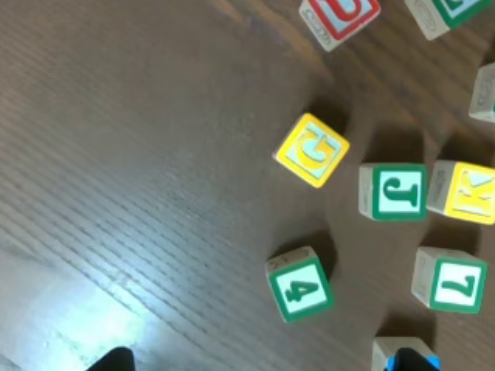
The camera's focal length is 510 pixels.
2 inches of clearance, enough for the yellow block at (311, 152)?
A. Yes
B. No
A. Yes
